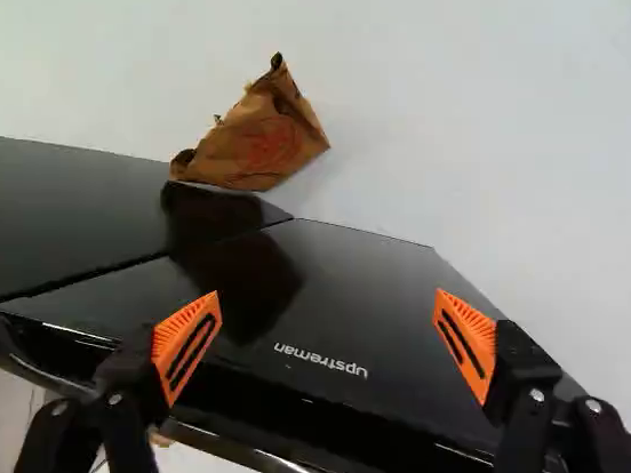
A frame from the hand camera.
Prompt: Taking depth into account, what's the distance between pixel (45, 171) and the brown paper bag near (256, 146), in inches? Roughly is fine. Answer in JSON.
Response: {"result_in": 17}

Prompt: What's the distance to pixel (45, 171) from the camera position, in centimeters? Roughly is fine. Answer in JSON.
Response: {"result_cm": 43}

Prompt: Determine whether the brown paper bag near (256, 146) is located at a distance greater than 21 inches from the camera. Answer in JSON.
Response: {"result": true}

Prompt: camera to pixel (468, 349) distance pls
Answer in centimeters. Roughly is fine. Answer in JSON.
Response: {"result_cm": 13}

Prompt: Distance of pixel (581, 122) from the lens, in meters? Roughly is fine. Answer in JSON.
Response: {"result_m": 0.77}

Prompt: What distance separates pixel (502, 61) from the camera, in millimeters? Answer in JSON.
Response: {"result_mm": 790}

